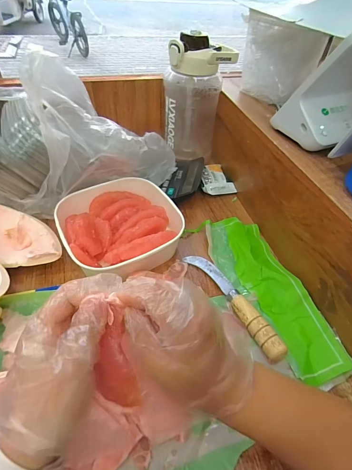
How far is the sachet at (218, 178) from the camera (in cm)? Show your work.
Opposite edges: (201, 187), (236, 187)
Real size parallel to the image plane: about 6.7 cm
Apparent size = 236 - 201 = 35 px
Focal length: about 280 px
Distance = focal length * real size / apparent size = 280 * 6.7 / 35 = 53.6 cm
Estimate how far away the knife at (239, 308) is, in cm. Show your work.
Opposite edges: (192, 255), (282, 359)
Real size parallel to the image plane: about 18.2 cm
Apparent size = sqrt((282 - 192)^2 + (359 - 255)^2) = 138 px
Distance = focal length * real size / apparent size = 280 * 18.2 / 138 = 36.9 cm
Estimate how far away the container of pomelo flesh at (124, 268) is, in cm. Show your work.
Opposite edges: (55, 224), (185, 224)
Real size parallel to the image plane: about 19.9 cm
Apparent size = 185 - 55 = 130 px
Distance = focal length * real size / apparent size = 280 * 19.9 / 130 = 42.9 cm
